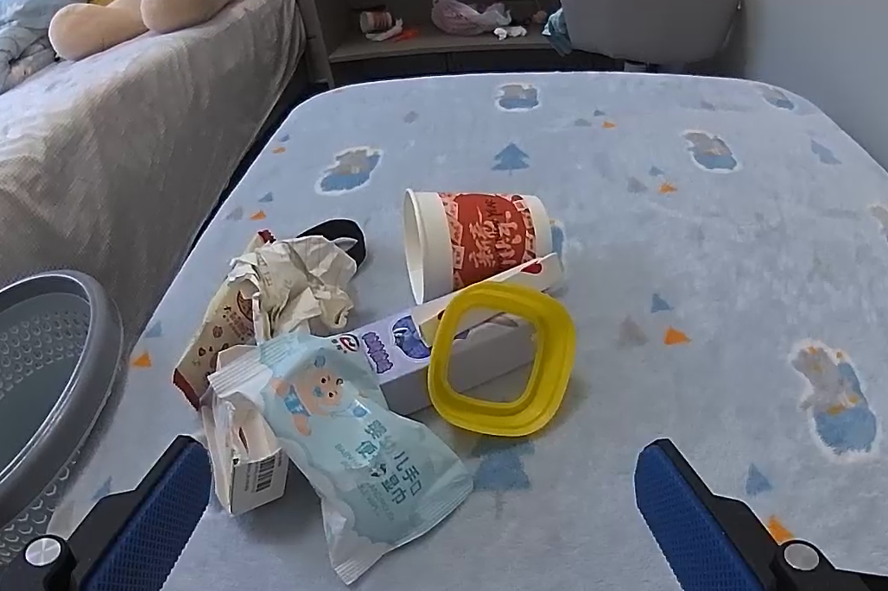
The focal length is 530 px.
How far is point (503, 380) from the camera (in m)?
0.284
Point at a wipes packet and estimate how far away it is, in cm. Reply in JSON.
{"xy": [382, 473], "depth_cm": 20.4}
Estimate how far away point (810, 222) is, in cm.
35.2
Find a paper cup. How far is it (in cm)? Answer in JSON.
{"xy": [464, 240], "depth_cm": 29.6}
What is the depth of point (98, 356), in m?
0.296
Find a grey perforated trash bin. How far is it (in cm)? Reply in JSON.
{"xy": [32, 364], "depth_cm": 41.7}
